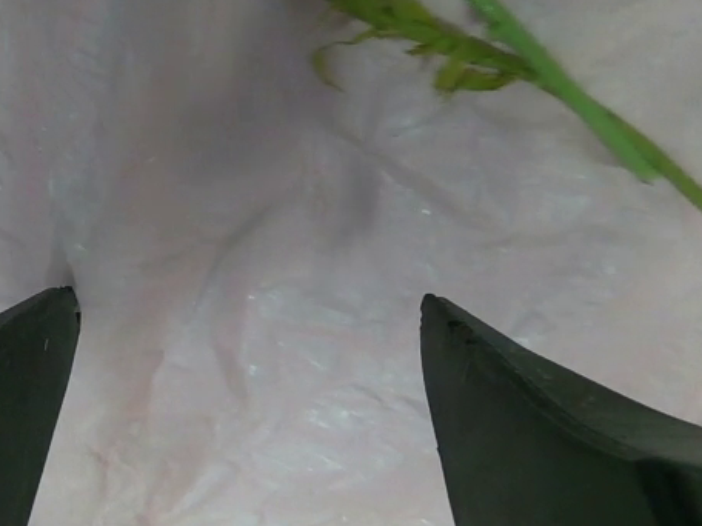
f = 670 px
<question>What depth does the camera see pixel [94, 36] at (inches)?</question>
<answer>Around 5.4 inches</answer>
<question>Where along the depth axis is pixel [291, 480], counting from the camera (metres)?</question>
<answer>Around 0.219 metres</answer>
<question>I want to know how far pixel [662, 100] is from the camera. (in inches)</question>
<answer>Around 6.9 inches</answer>
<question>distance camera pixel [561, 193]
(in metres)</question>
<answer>Around 0.183 metres</answer>
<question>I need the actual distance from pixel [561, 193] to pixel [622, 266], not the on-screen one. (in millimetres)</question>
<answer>Around 33 millimetres</answer>
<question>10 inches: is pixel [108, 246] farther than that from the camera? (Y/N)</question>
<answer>N</answer>
